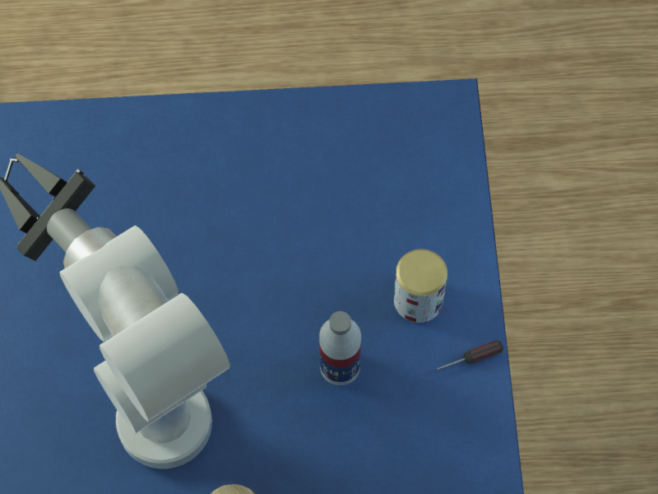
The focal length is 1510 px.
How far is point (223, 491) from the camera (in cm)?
206.1
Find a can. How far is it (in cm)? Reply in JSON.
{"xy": [419, 286], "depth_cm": 217.1}
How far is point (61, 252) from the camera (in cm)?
231.9
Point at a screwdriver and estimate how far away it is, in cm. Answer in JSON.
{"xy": [479, 353], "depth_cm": 222.5}
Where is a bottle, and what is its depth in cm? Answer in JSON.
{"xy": [340, 349], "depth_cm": 210.5}
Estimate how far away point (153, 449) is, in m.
2.15
